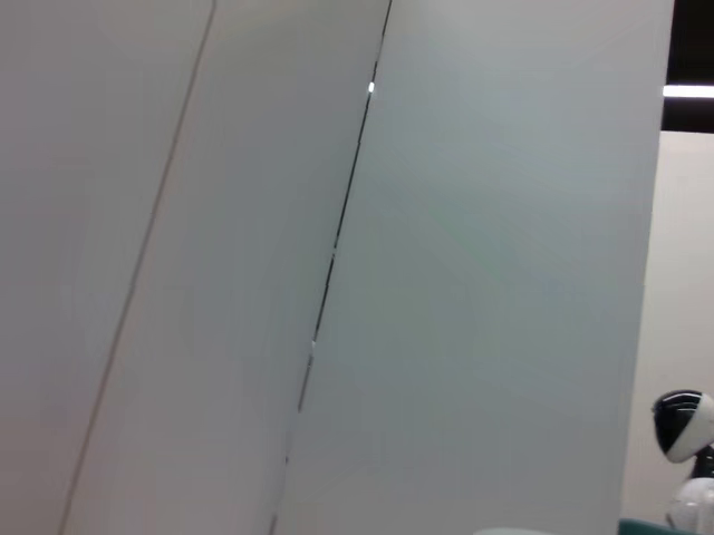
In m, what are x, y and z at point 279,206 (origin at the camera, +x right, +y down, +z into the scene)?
(-0.079, -0.072, 0.767)

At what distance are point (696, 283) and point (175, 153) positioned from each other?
9.628ft

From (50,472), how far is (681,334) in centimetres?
294.9

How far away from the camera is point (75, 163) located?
1.531 feet

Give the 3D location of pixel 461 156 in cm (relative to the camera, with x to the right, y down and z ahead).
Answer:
(15.4, -15.6, 93.6)

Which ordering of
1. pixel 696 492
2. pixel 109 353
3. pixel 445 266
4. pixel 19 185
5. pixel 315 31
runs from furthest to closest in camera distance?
pixel 696 492 → pixel 445 266 → pixel 315 31 → pixel 109 353 → pixel 19 185

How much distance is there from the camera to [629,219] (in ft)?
2.812

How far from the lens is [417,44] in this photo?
1.000m

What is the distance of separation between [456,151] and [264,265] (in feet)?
1.131

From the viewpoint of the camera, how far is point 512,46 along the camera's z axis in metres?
0.960

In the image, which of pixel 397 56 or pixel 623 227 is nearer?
pixel 623 227

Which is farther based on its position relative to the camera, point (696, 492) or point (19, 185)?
point (696, 492)

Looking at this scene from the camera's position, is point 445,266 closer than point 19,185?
No

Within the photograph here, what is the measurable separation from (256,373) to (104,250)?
1.004ft

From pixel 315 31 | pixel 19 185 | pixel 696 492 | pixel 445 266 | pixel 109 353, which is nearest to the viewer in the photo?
pixel 19 185

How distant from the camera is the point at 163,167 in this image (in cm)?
55.7

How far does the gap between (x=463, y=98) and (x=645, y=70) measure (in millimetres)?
237

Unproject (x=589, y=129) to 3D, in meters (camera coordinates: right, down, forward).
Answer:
(0.315, -0.185, 0.900)

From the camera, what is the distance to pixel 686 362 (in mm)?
2898

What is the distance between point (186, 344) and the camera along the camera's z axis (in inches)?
24.59

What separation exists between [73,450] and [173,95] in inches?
11.30

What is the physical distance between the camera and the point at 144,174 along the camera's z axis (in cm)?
53.6

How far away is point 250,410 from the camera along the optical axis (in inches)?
30.30
